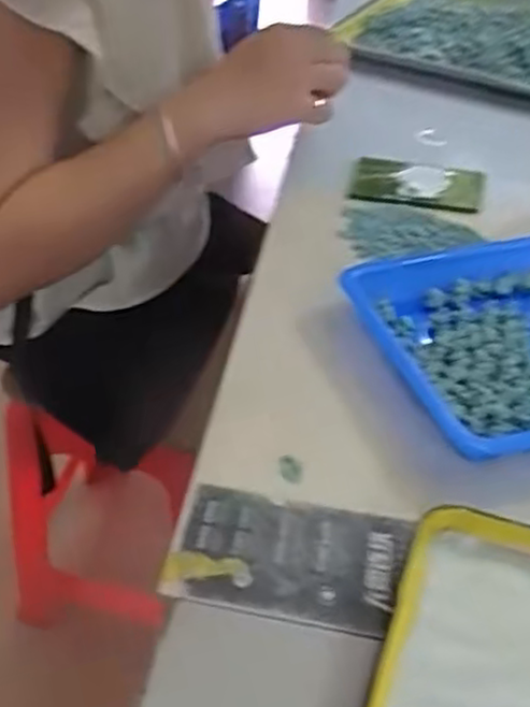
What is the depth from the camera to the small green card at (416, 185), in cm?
60.1
